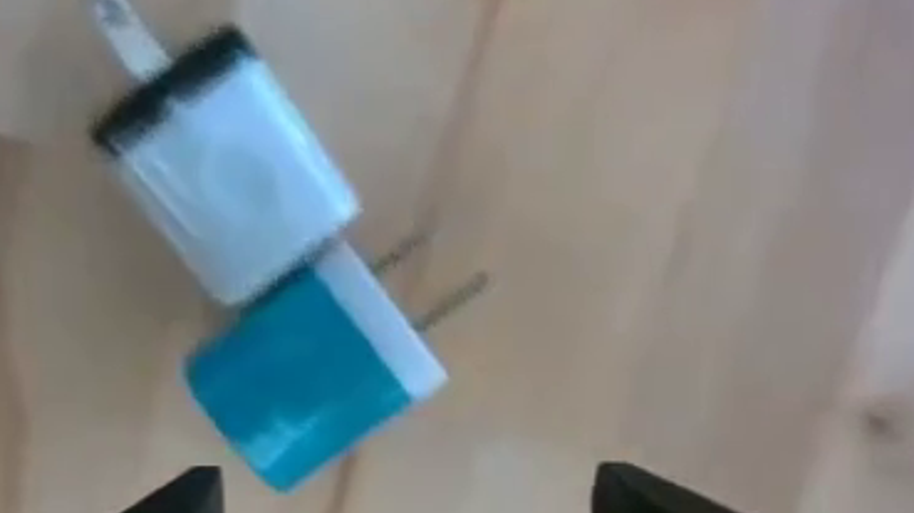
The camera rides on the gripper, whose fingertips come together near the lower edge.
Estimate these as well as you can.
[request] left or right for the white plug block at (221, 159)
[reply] left
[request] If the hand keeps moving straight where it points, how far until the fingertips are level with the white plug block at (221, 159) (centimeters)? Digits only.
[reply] 3.2
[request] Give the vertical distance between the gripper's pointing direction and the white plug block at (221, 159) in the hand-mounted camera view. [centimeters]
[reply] 4.2 up
